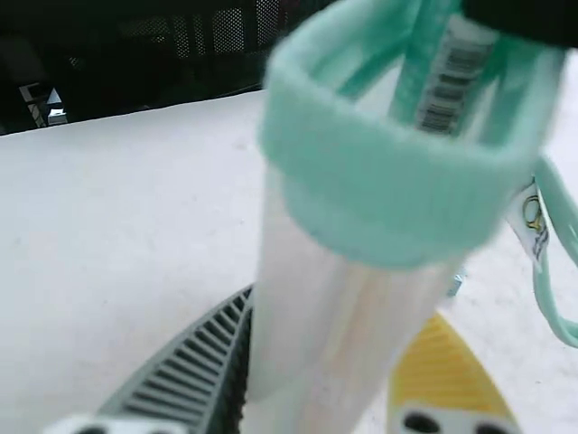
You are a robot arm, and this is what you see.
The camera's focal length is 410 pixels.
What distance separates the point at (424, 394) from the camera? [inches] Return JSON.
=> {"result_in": 3.4}
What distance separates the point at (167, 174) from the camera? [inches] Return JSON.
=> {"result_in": 15.0}
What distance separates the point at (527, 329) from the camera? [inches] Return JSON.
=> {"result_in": 10.5}
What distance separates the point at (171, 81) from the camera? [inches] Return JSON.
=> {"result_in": 23.2}
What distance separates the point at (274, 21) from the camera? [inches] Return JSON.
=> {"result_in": 22.6}
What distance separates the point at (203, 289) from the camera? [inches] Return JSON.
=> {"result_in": 11.4}
